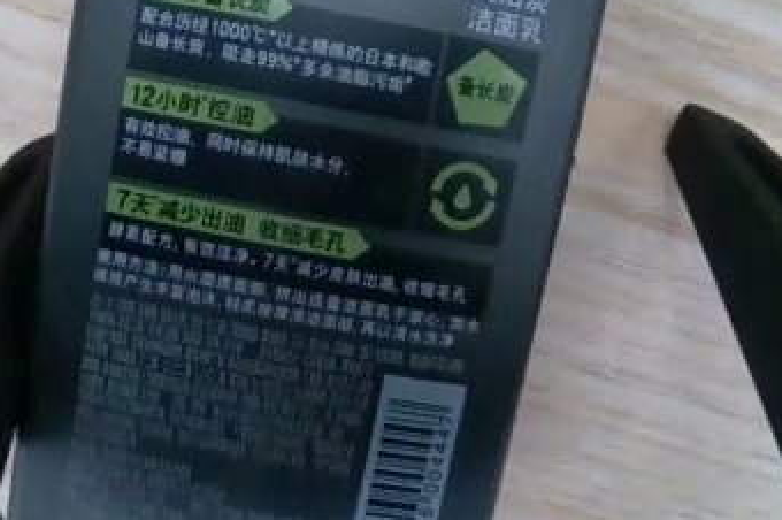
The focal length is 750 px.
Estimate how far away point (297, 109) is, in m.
0.079
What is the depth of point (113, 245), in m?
0.086
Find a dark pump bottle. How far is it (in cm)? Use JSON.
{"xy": [341, 8], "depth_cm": 7.7}
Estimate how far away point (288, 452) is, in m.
0.091
